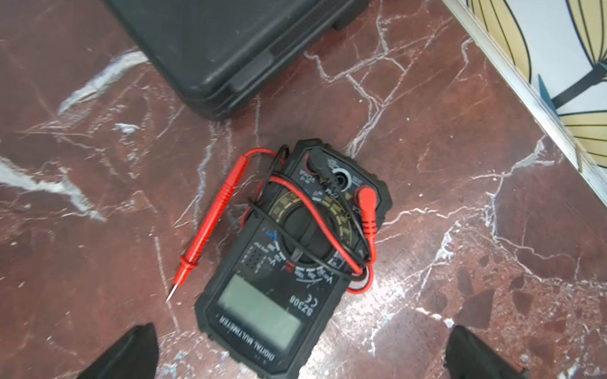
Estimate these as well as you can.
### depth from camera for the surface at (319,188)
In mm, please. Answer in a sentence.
The image puts the surface at (319,188) at a depth of 174 millimetres.

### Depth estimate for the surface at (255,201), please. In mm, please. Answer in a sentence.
The estimated depth of the surface at (255,201) from the camera is 172 millimetres.

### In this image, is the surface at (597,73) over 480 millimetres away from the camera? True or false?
false

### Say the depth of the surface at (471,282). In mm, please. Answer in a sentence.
The image puts the surface at (471,282) at a depth of 219 millimetres.

